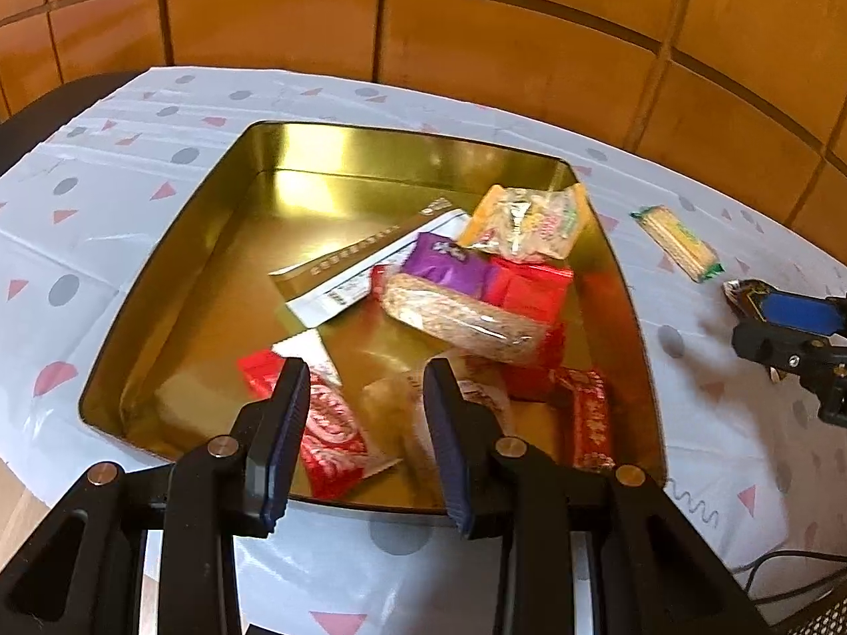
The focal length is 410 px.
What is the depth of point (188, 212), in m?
0.244
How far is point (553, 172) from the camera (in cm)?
31.8
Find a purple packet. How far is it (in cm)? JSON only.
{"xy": [435, 259], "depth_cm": 24.9}
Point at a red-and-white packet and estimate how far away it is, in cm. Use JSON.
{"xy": [339, 454], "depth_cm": 17.2}
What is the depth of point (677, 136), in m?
0.446
